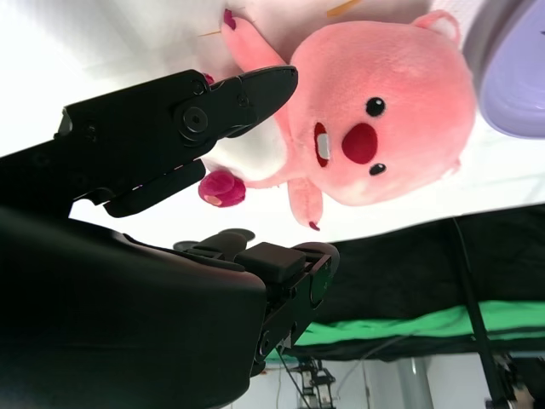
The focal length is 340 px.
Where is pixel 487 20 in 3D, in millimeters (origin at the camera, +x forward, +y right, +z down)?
(216, 139, -122)

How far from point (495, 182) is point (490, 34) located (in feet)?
0.710

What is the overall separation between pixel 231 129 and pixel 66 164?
4.1 centimetres

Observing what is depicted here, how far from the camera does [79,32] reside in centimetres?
20.3

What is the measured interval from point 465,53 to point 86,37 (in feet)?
0.837

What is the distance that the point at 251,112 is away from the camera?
0.313 ft

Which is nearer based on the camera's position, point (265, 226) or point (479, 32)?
point (479, 32)

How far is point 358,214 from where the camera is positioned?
43.1 centimetres

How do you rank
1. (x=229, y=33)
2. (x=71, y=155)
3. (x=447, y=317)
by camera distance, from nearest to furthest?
1. (x=71, y=155)
2. (x=229, y=33)
3. (x=447, y=317)

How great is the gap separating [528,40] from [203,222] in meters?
0.350

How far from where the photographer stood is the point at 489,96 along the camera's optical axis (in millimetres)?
258

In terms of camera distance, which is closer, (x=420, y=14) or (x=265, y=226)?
(x=420, y=14)

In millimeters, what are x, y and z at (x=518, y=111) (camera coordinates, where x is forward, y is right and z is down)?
(277, 203, -80)

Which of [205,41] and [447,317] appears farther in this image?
[447,317]

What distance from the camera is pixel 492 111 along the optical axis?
265 mm

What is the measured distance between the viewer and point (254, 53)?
213mm

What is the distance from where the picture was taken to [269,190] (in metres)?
0.365

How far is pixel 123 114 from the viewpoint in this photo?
0.071 meters

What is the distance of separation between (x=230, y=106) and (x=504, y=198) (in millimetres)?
449

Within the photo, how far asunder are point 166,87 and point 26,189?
0.036 m

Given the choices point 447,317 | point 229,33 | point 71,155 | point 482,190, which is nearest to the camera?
point 71,155

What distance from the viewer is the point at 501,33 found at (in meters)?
0.225

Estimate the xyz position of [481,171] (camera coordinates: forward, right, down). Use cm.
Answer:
(36.7, 22.8, -3.9)
